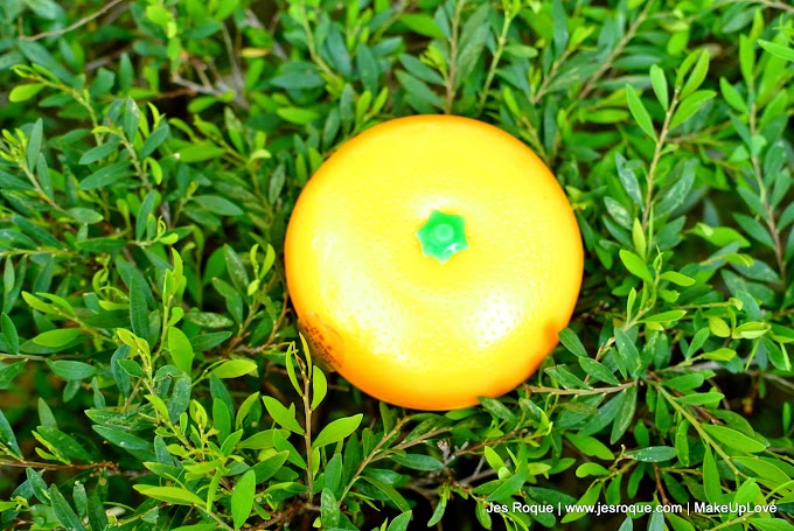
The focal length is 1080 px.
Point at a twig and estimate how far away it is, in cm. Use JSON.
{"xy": [766, 201], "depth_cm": 26.3}
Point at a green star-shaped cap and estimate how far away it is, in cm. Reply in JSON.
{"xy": [443, 236], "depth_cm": 21.8}
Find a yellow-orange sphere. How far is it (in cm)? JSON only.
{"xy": [420, 291], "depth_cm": 22.3}
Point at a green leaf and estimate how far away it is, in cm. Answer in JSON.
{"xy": [169, 495], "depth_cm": 19.6}
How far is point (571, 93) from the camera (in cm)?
27.5
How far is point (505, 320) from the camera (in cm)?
22.7
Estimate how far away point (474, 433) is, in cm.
24.3
